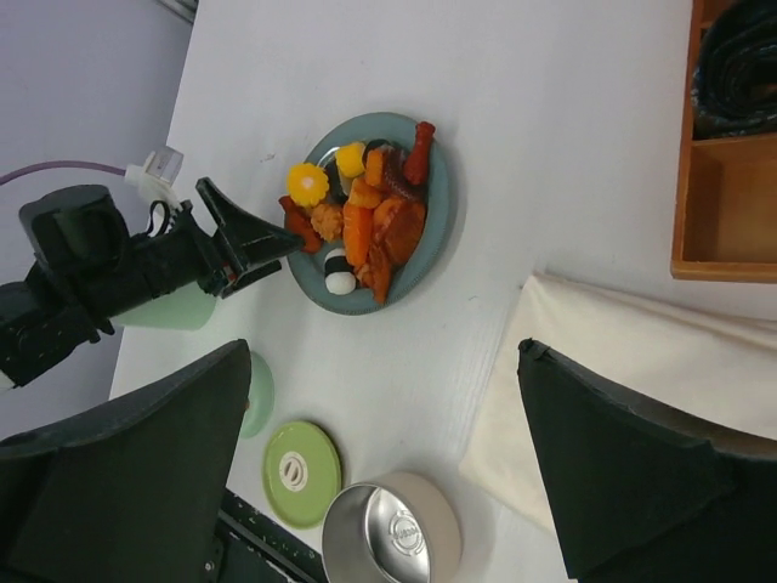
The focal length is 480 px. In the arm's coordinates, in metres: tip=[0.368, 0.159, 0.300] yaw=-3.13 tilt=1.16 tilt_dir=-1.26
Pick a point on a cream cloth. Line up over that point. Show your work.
Cream cloth: at (708, 364)
Spot straight below the gripper: (581, 364)
Error right in the picture ≈ 0.087 m
Error up in the picture ≈ -0.003 m
Picture right, in the arm's axes = (cos(yaw), sin(yaw)) = (cos(-3.13), sin(-3.13)) = (-1.000, -0.012)
Picture up, in the arm's axes = (-sin(yaw), cos(yaw)) = (0.012, -1.000)
Move = error right · picture right + error up · picture up = 0.087 · (-1.000, -0.012) + (-0.003) · (0.012, -1.000) = (-0.087, 0.002) m
Target = tip + move = (0.368, 0.159) + (-0.087, 0.002) = (0.281, 0.161) m
Length of the move = √((-0.087)² + 0.002²) = 0.087 m
Lined up before moving (within 0.02 m)? 0.087 ≥ 0.02, so no
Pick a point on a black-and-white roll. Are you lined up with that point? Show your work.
Black-and-white roll: at (338, 273)
Spot straight below the gripper: (581, 364)
Error right in the picture ≈ -0.226 m
Error up in the picture ≈ 0.097 m
Picture right, in the arm's axes = (cos(yaw), sin(yaw)) = (cos(-3.13), sin(-3.13)) = (-1.000, -0.012)
Picture up, in the arm's axes = (-sin(yaw), cos(yaw)) = (0.012, -1.000)
Move = error right · picture right + error up · picture up = -0.226 · (-1.000, -0.012) + 0.097 · (0.012, -1.000) = (0.227, -0.094) m
Target = tip + move = (0.368, 0.159) + (0.227, -0.094) = (0.595, 0.065) m
Length of the move = √(0.227² + (-0.094)²) = 0.246 m
Lined up (within 0.02 m)? 0.246 ≥ 0.02, so no
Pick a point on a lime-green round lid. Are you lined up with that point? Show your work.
Lime-green round lid: at (300, 468)
Spot straight below the gripper: (581, 364)
Error right in the picture ≈ -0.302 m
Error up in the picture ≈ -0.109 m
Picture right, in the arm's axes = (cos(yaw), sin(yaw)) = (cos(-3.13), sin(-3.13)) = (-1.000, -0.012)
Picture up, in the arm's axes = (-sin(yaw), cos(yaw)) = (0.012, -1.000)
Move = error right · picture right + error up · picture up = -0.302 · (-1.000, -0.012) + (-0.109) · (0.012, -1.000) = (0.301, 0.113) m
Target = tip + move = (0.368, 0.159) + (0.301, 0.113) = (0.669, 0.272) m
Length of the move = √(0.301² + 0.113²) = 0.322 m
Lined up (within 0.02 m)? 0.322 ≥ 0.02, so no
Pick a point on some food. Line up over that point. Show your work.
Food: at (328, 215)
Spot straight below the gripper: (581, 364)
Error right in the picture ≈ -0.237 m
Error up in the picture ≈ 0.162 m
Picture right, in the arm's axes = (cos(yaw), sin(yaw)) = (cos(-3.13), sin(-3.13)) = (-1.000, -0.012)
Picture up, in the arm's axes = (-sin(yaw), cos(yaw)) = (0.012, -1.000)
Move = error right · picture right + error up · picture up = -0.237 · (-1.000, -0.012) + 0.162 · (0.012, -1.000) = (0.239, -0.159) m
Target = tip + move = (0.368, 0.159) + (0.239, -0.159) = (0.607, 0.000) m
Length of the move = √(0.239² + (-0.159)²) = 0.287 m
Lined up before moving (within 0.02 m)? 0.287 ≥ 0.02, so no
